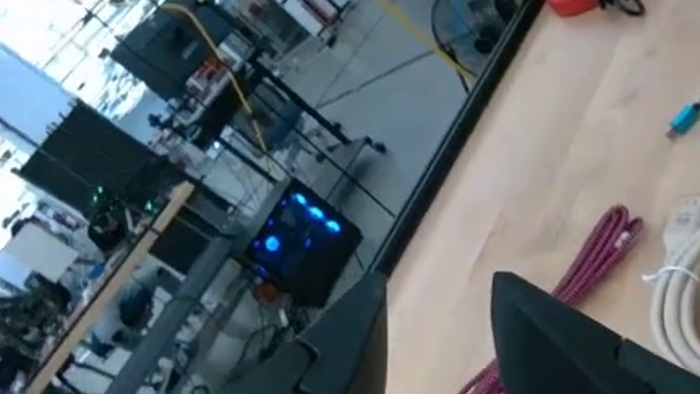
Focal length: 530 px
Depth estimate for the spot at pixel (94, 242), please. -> 2.72 m or so.
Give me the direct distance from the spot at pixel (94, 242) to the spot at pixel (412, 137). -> 1.78 m or so.
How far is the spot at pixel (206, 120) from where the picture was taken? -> Maybe 2.94 m.
